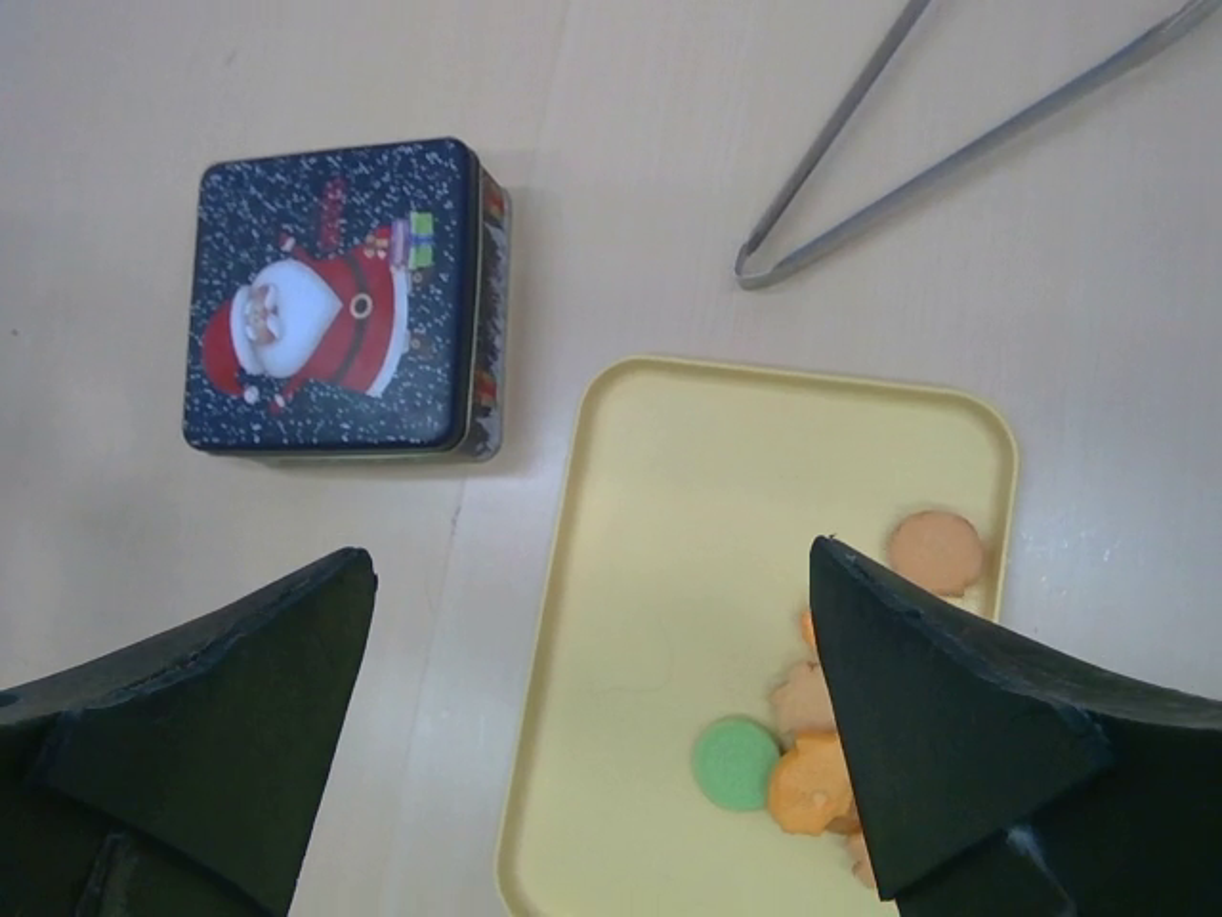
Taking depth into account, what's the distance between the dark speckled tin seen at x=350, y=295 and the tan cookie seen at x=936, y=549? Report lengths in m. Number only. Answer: 0.321
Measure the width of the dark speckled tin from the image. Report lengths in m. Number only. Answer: 0.174
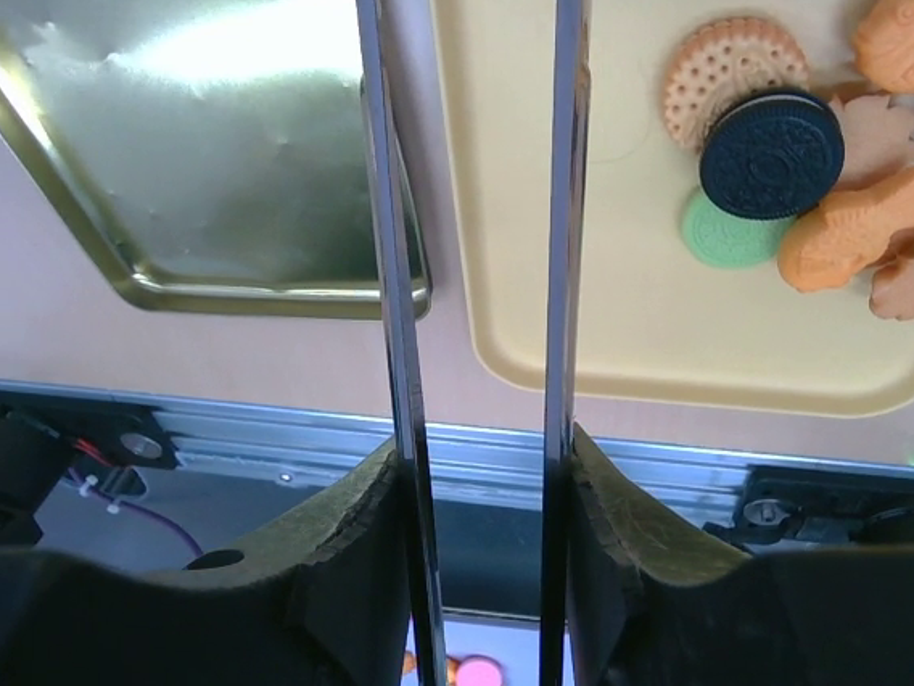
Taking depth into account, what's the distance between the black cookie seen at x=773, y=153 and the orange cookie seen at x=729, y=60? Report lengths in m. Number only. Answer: 0.033
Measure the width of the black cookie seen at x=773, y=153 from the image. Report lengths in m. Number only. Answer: 0.045
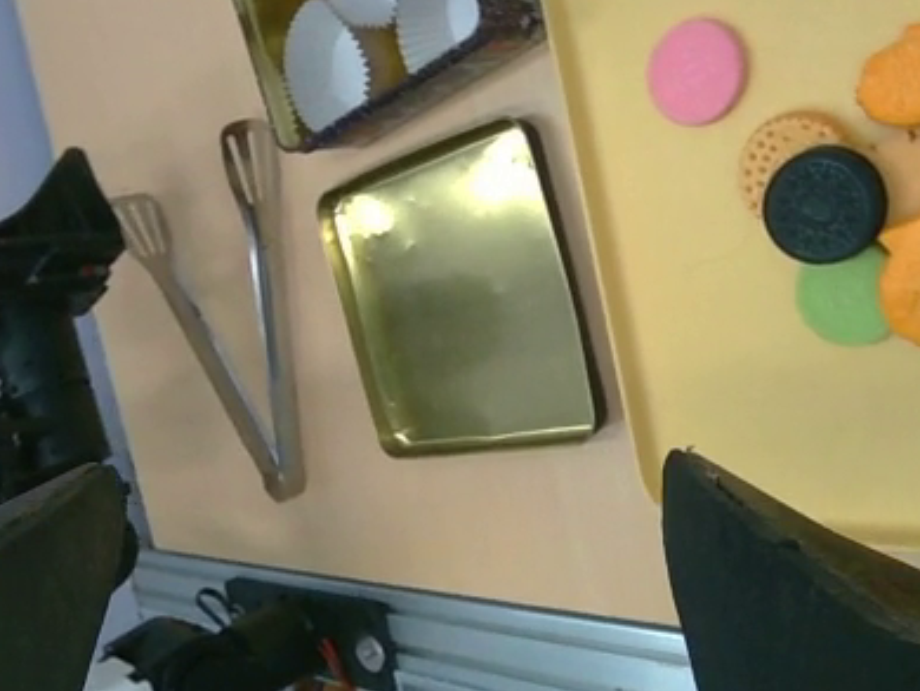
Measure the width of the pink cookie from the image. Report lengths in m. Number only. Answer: 0.044
